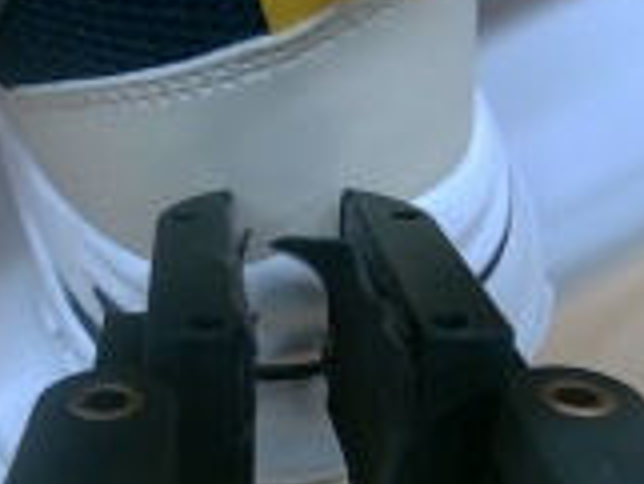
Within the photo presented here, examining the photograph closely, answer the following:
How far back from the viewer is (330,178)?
113 mm

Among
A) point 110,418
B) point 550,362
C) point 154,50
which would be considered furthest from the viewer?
point 550,362

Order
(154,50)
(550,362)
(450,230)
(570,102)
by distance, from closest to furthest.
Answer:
1. (154,50)
2. (450,230)
3. (550,362)
4. (570,102)

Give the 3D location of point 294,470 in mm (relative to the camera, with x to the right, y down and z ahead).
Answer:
(-5, 36, 137)

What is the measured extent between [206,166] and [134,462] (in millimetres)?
55

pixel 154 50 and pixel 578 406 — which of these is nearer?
pixel 578 406

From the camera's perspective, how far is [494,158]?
0.144m

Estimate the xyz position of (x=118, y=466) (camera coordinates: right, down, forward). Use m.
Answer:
(-0.016, 0.018, 0.066)

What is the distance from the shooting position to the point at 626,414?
0.249 feet

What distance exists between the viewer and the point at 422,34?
12.3 cm

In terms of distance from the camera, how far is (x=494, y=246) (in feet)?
0.465

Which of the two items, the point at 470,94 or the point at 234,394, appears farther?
the point at 470,94

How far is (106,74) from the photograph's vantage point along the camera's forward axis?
0.113 m

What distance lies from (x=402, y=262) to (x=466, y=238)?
4.1cm

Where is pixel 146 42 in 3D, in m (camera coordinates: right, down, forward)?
(-0.022, -0.025, 0.109)

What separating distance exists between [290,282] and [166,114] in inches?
1.10

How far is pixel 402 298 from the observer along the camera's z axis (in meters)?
0.089

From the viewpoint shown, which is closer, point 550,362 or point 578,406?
point 578,406

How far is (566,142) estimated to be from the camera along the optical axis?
0.179 m

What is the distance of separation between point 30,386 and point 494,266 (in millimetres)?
82

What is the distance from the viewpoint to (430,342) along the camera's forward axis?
8.1 centimetres

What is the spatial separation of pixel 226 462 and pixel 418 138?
5.9 cm

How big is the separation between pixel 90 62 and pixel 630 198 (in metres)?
0.106
